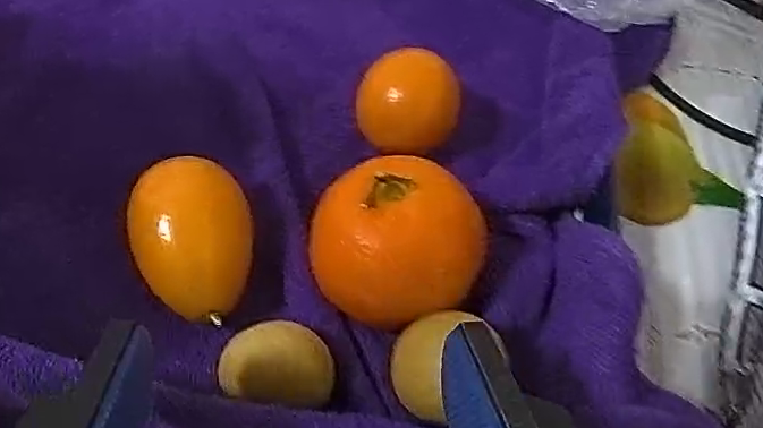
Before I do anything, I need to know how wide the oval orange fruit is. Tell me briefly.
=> 0.032 m wide.
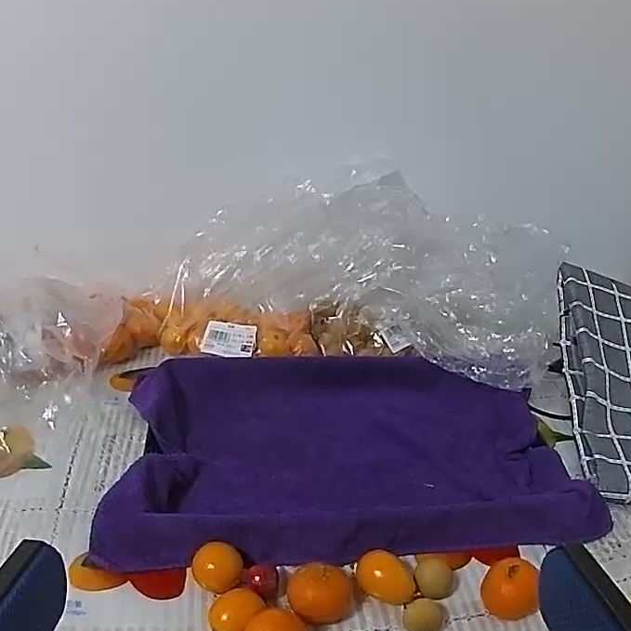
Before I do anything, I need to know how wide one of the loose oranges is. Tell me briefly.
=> 0.044 m wide.
